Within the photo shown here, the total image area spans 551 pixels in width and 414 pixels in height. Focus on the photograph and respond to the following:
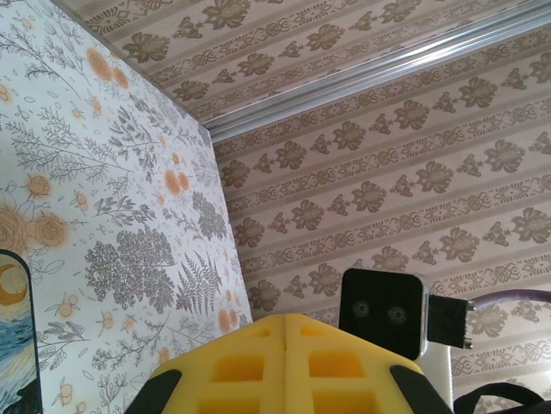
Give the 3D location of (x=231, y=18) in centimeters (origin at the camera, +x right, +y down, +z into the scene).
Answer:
(-7.2, -28.7, 50.7)

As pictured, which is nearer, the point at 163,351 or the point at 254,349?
the point at 254,349

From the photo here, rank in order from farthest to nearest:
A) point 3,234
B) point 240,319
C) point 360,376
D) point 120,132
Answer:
point 240,319 > point 120,132 > point 3,234 > point 360,376

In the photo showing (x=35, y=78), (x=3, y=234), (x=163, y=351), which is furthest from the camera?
(x=163, y=351)

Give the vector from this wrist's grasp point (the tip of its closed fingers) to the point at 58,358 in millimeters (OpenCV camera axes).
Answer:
(-170, 81, 161)

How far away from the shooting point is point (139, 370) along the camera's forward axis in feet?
1.089

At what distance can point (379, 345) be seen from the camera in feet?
0.535

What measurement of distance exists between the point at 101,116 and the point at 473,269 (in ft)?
2.199

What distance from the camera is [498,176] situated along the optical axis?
65.0 cm

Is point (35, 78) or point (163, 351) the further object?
point (163, 351)

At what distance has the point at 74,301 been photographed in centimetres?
28.3

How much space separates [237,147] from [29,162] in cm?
53.2

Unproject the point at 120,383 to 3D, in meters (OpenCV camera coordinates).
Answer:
(-0.145, 0.161, 0.304)

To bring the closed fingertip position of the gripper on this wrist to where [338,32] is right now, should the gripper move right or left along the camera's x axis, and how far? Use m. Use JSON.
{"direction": "right", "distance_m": 0.107}

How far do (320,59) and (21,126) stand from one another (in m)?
0.537

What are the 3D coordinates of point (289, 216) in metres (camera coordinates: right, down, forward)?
(0.025, 0.019, 0.735)

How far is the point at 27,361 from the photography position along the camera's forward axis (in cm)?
16.0

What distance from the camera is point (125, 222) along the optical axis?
0.378 m

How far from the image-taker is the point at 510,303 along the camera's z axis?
61.2 cm

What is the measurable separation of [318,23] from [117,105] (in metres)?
0.354

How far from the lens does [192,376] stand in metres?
0.061

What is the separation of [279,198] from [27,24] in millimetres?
515

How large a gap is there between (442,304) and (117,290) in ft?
0.986

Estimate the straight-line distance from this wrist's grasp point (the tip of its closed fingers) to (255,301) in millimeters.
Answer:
652

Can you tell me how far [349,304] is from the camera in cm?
17.5

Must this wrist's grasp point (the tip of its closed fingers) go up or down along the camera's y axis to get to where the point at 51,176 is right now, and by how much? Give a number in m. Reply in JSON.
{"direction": "up", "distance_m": 0.062}
